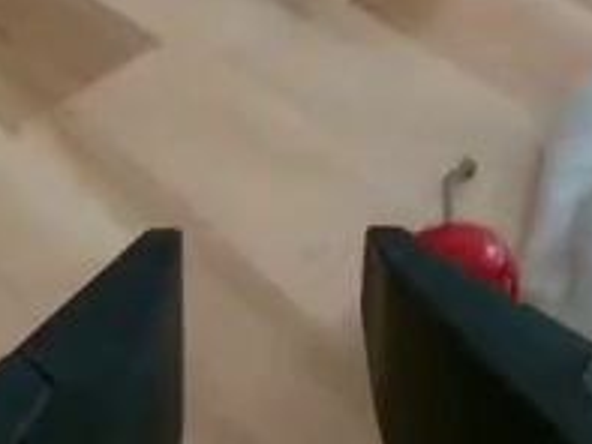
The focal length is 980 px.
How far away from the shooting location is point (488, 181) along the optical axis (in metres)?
0.20

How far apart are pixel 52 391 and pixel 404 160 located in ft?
0.47

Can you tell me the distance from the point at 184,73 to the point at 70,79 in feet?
0.08

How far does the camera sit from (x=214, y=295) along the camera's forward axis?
0.17m

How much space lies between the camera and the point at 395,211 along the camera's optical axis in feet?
0.64

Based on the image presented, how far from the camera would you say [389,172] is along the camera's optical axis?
0.20 m

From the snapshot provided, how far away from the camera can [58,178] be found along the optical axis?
0.19 meters

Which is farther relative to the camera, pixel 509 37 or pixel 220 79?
pixel 509 37

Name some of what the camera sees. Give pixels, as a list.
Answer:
- red berry [467, 256]

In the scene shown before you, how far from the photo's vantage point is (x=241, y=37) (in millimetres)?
222

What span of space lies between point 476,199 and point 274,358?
0.187 ft

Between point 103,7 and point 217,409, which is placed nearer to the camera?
point 217,409

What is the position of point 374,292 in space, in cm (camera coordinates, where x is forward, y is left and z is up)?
(10.1, -0.7, -0.7)

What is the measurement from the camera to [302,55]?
0.22 m

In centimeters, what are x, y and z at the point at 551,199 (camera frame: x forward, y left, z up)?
(19.3, -4.8, 0.5)

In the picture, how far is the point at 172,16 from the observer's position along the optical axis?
0.735 ft

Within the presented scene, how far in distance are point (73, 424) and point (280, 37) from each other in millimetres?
169
